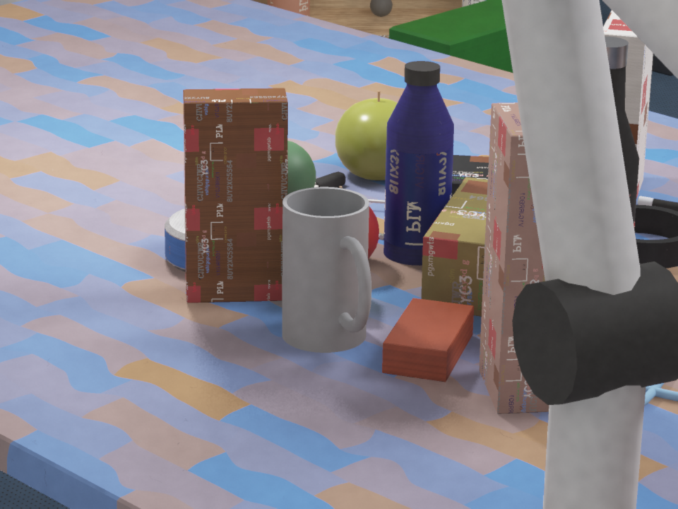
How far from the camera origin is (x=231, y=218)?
163.2 cm

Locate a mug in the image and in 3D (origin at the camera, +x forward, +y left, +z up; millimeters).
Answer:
(325, 269), at (1547, 10, -12)

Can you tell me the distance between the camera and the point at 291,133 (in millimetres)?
2057

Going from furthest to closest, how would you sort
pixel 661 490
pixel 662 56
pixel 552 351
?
1. pixel 661 490
2. pixel 552 351
3. pixel 662 56

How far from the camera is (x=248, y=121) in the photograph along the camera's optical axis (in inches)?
63.09

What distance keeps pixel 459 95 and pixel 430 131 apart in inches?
19.41

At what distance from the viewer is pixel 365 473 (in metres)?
1.394

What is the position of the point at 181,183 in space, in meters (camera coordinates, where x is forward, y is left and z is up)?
(1.917, 0.149, 0.067)

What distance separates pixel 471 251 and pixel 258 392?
0.746 ft

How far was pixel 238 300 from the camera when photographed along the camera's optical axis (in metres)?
1.660

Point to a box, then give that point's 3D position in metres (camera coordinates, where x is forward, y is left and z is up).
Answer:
(234,193), at (1.624, 0.083, 0.049)

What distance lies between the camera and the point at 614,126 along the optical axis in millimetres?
1162

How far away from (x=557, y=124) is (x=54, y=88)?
44.18 inches

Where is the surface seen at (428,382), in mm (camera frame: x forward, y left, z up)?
(1527, -67, -96)

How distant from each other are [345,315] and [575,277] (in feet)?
1.411

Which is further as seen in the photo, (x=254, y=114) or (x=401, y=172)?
(x=401, y=172)

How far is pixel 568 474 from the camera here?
1.189 metres

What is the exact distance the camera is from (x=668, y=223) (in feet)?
5.914

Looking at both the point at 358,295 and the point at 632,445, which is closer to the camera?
the point at 632,445
